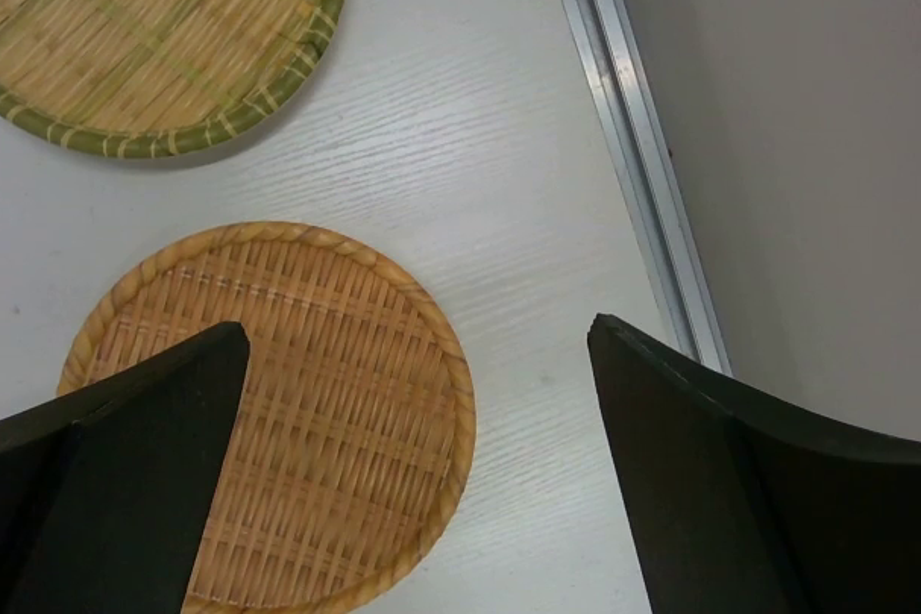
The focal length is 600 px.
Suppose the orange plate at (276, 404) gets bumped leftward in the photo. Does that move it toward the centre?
no
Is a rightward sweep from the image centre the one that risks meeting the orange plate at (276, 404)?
no
